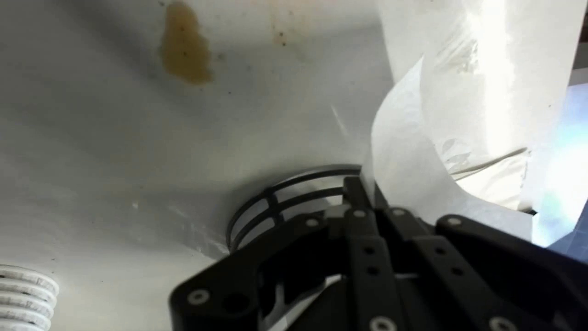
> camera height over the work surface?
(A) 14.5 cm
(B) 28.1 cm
A
